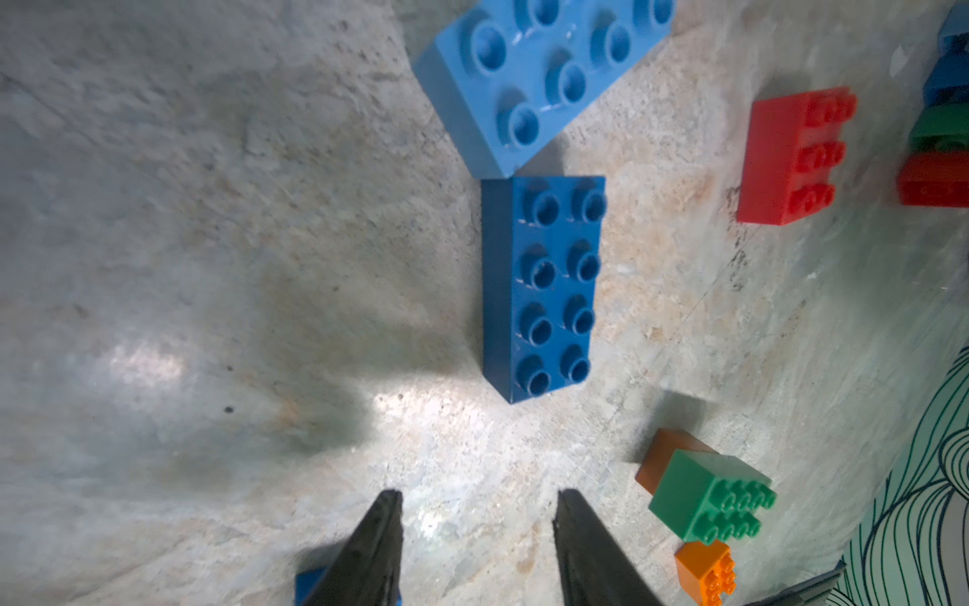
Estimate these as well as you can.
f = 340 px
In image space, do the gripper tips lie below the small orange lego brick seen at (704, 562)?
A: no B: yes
A
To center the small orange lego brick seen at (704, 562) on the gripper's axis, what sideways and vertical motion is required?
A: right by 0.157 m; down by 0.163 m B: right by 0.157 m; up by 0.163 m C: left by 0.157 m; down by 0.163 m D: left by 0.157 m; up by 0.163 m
A
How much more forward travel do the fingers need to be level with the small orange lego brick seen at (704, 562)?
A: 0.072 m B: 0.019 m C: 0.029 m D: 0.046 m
A
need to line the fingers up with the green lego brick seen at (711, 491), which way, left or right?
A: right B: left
A
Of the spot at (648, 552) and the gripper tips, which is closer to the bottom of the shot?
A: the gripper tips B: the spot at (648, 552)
B
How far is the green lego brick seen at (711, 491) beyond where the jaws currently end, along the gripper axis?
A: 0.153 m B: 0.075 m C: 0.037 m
C
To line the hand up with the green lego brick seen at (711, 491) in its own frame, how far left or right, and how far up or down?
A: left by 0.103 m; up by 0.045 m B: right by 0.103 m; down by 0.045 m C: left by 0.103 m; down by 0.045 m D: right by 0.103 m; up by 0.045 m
B
